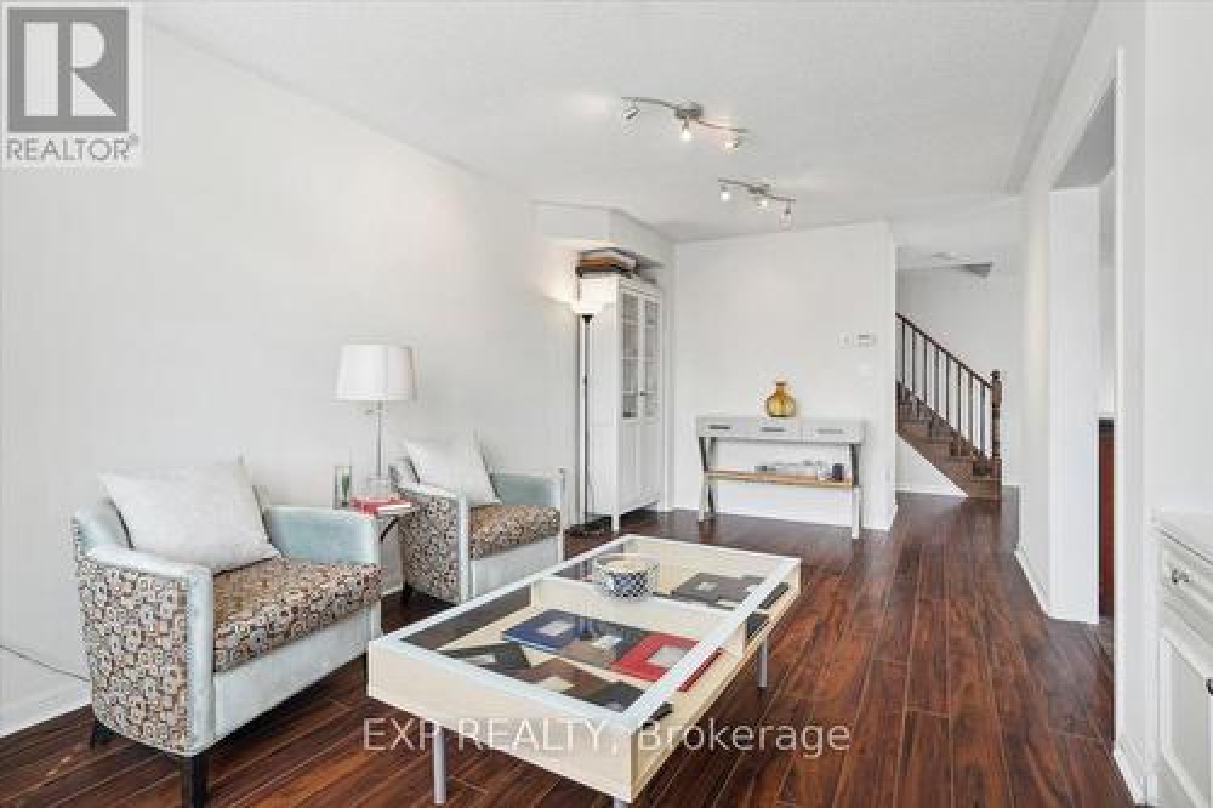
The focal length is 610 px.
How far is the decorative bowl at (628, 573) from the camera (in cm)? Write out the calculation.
Edge pixels: (590, 575), (656, 575)
Actual size ≈ 22.1 cm
Apparent size = 656 − 590 = 66 px
Depth = focal length × actual size ÷ apparent size = 610 × 22.1 ÷ 66 = 204.3 cm
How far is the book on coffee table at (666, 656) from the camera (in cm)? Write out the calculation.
Edge pixels: (612, 667), (718, 651)
Actual size ≈ 29.6 cm
Apparent size = √((718 − 612)² + (667 − 651)²) = 107 px
Depth = focal length × actual size ÷ apparent size = 610 × 29.6 ÷ 107 = 168.7 cm
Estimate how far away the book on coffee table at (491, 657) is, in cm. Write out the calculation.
Edge pixels: (442, 654), (520, 645)
Actual size ≈ 20.8 cm
Apparent size = √((520 − 442)² + (654 − 645)²) = 79 px
Depth = focal length × actual size ÷ apparent size = 610 × 20.8 ÷ 79 = 160.6 cm
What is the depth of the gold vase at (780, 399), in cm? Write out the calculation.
Edge pixels: (780, 380), (780, 418)
Actual size ≈ 32.3 cm
Apparent size = 418 − 380 = 38 px
Depth = focal length × actual size ÷ apparent size = 610 × 32.3 ÷ 38 = 518.5 cm
